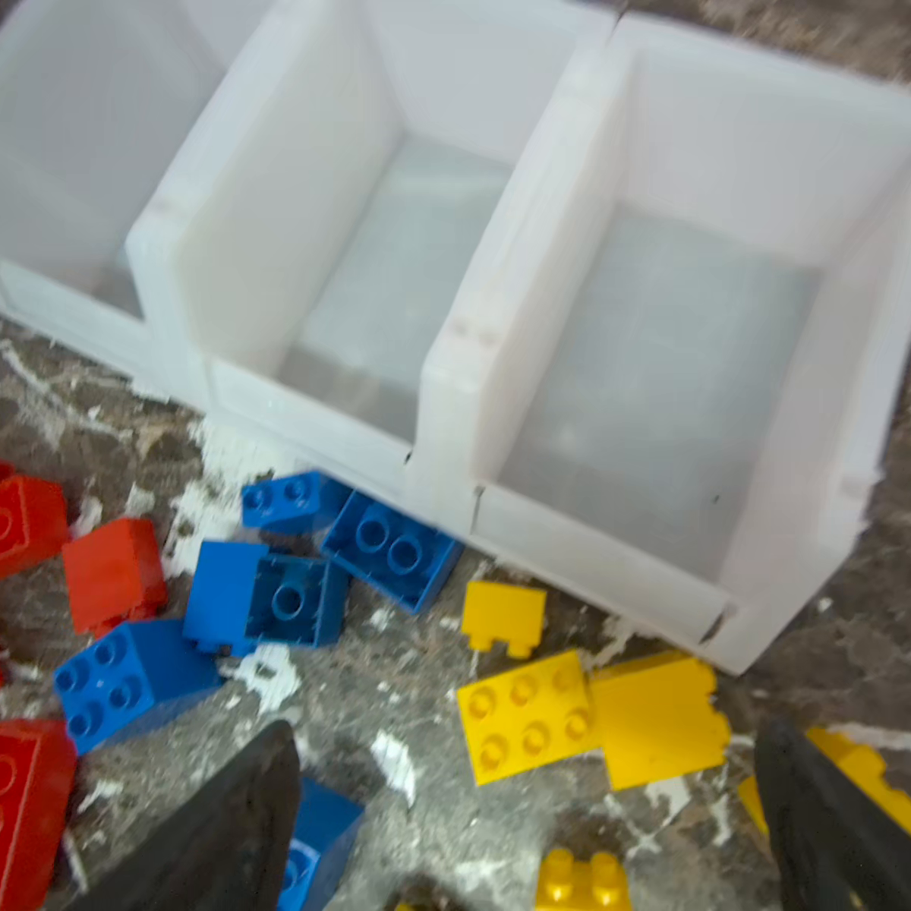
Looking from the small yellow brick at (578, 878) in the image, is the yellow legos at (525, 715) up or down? up
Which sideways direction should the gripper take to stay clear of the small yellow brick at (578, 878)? left
